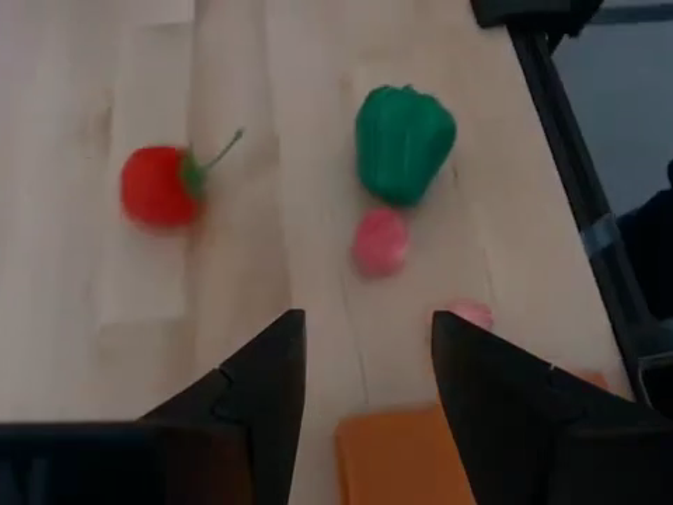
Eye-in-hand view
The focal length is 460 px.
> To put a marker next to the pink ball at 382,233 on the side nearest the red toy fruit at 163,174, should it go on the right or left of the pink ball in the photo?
left
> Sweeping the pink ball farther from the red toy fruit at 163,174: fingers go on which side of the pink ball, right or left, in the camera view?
left
